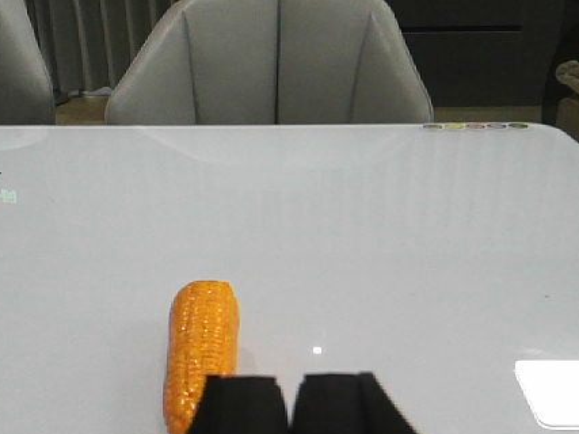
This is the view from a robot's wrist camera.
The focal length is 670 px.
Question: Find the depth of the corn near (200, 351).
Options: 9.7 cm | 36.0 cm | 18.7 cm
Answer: 36.0 cm

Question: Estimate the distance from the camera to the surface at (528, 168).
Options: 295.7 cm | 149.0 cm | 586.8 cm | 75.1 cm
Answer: 75.1 cm

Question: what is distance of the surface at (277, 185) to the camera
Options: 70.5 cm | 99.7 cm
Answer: 70.5 cm

